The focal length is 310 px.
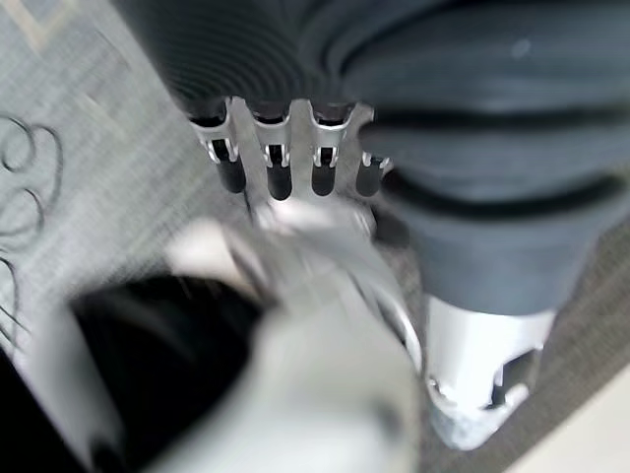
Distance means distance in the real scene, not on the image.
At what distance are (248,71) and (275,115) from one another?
0.070 metres

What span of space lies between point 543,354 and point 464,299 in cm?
73.2

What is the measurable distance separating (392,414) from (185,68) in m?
0.149

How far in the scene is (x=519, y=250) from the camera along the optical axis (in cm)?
6.1

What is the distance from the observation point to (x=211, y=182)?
2.235 feet

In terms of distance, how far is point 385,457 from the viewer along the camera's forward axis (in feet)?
0.414

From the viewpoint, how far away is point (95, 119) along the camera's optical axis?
69.4 centimetres

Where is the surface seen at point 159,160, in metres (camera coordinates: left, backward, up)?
(0.362, -0.686, 0.211)

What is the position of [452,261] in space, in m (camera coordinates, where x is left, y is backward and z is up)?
(-0.030, -0.070, -0.002)

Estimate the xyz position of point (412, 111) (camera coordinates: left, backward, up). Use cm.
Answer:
(-1.7, -5.8, 2.7)

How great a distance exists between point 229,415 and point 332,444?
0.134 feet

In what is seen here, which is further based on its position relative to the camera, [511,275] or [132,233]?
[132,233]

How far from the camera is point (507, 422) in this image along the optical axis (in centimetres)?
64.4

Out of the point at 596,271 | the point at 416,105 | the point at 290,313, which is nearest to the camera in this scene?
the point at 416,105

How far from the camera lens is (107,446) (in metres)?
0.101

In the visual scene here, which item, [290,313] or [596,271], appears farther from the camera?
[596,271]

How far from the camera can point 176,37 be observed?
2.57 inches

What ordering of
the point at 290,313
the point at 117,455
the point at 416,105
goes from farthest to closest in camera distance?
the point at 290,313 > the point at 117,455 > the point at 416,105

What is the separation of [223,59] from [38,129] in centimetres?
92.8

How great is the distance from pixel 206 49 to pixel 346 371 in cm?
12.9

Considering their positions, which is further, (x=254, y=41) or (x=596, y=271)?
(x=596, y=271)

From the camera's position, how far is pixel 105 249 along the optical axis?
0.693 meters

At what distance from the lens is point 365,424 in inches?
5.07
